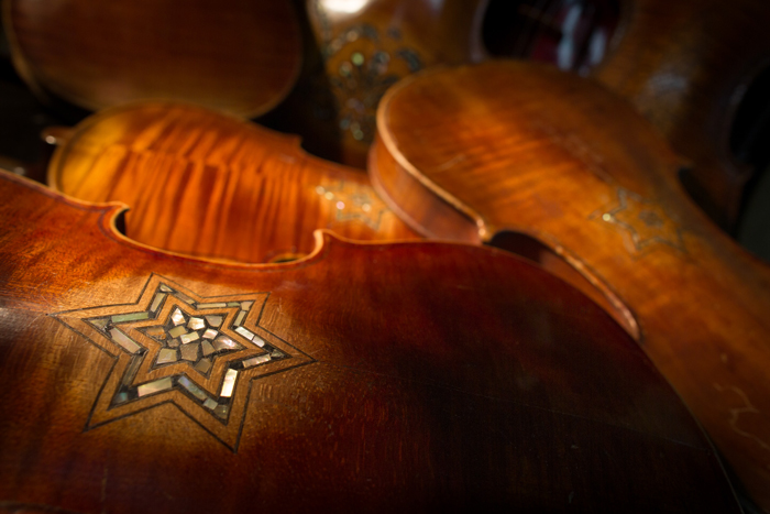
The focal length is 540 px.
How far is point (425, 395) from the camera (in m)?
0.170
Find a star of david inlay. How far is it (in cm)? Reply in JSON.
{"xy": [184, 354], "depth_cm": 16.2}
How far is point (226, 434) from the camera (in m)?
0.147
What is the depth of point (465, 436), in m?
0.164
